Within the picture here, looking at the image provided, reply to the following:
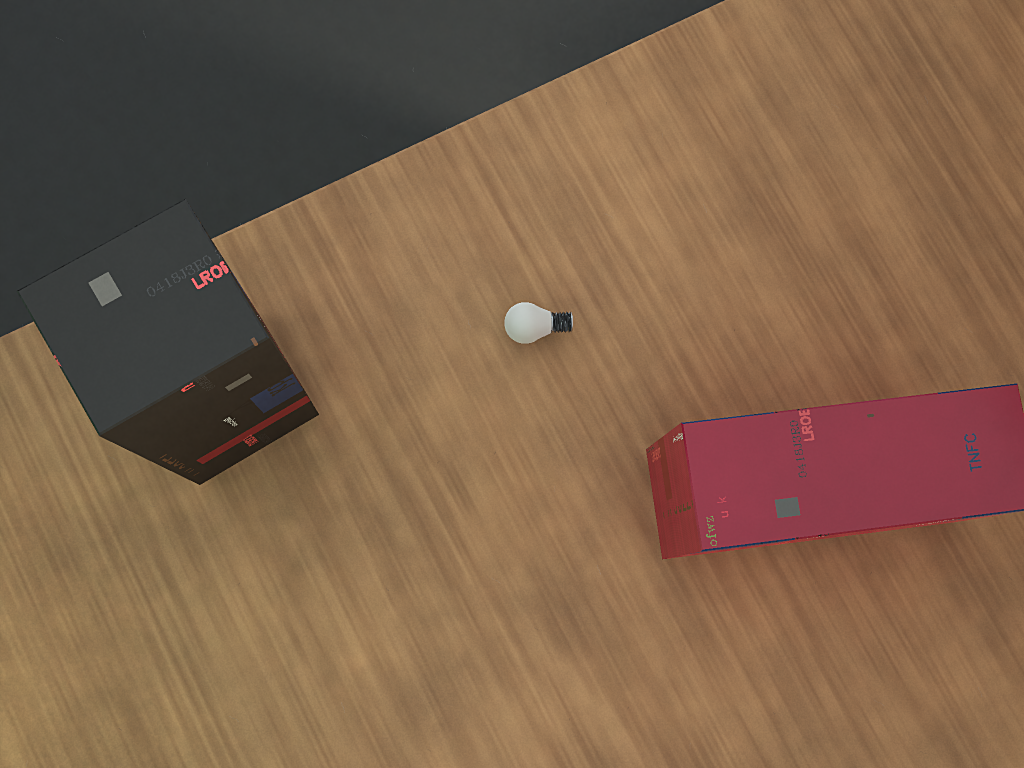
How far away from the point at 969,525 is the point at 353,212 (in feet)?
1.26

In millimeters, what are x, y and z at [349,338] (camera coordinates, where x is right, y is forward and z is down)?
(-90, 637, -25)

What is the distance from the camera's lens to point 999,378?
65.5 cm

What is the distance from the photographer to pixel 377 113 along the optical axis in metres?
1.49

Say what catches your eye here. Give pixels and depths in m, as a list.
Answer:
- box (168,348): 0.442 m

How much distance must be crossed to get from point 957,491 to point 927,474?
16mm

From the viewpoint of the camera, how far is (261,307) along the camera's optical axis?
2.091ft

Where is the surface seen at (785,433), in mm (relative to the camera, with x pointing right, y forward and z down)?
(129, 542, 23)

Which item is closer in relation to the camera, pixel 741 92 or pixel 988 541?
pixel 988 541

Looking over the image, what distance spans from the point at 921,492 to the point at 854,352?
0.430 feet

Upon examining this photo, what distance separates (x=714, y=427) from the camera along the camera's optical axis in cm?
54.1

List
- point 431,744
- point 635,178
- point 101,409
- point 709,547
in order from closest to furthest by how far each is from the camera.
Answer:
point 101,409
point 709,547
point 431,744
point 635,178

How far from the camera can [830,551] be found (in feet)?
2.07

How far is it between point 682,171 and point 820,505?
0.742ft

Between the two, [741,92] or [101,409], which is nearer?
[101,409]

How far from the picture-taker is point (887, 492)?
0.54 meters

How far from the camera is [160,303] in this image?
0.45 meters

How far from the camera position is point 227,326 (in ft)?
1.46
